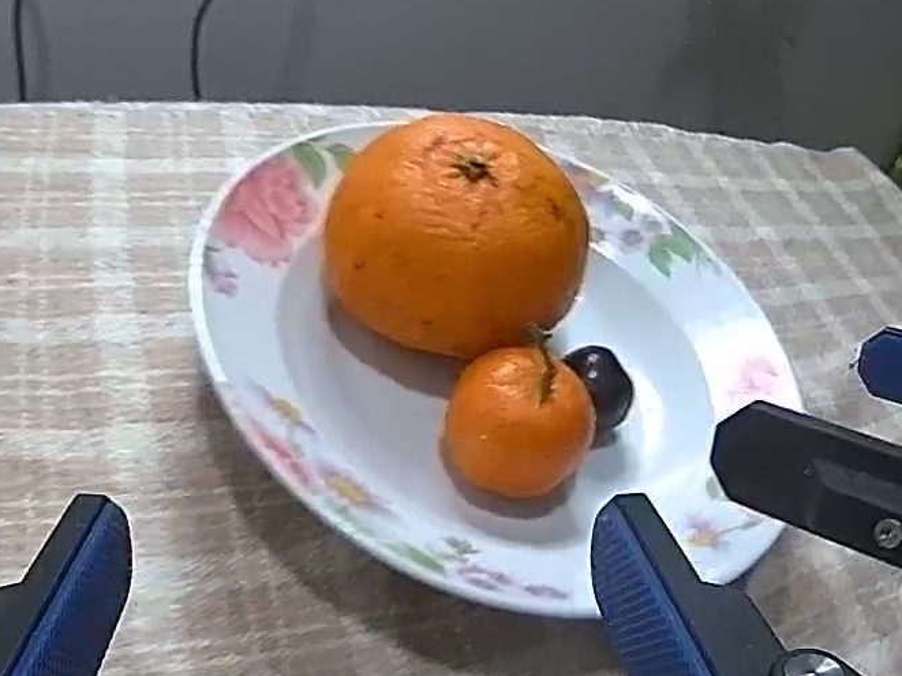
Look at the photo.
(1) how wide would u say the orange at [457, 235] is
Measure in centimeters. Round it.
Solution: Somewhere near 7 cm.
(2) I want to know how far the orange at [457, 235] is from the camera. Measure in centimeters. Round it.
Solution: Somewhere near 20 cm.
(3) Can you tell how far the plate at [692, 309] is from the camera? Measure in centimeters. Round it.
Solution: It's roughly 26 cm from the lens.
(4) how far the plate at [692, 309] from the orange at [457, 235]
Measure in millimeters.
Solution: My estimate is 102 mm.
